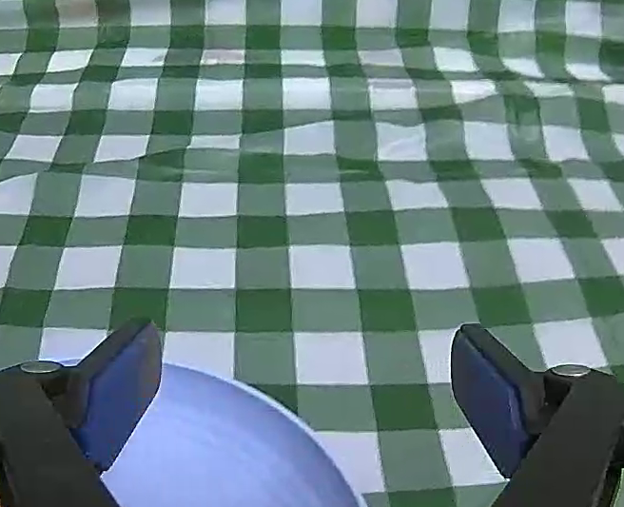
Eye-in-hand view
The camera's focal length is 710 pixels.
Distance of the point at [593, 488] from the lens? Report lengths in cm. The estimated depth of the point at [593, 488] from the camera is 6.8 cm.
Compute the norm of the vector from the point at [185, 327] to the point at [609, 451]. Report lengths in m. From the point at [185, 327] to the point at [609, 451] it is 0.280 m.
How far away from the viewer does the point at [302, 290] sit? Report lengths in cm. In camera coordinates, the point at [302, 290] has a depth of 36.3 cm.
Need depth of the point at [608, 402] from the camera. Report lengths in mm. The estimated depth of the point at [608, 402] from the camera is 87 mm.
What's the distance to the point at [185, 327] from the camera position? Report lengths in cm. Looking through the camera, the point at [185, 327] is about 33.9 cm away.
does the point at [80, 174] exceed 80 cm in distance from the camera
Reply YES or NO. NO
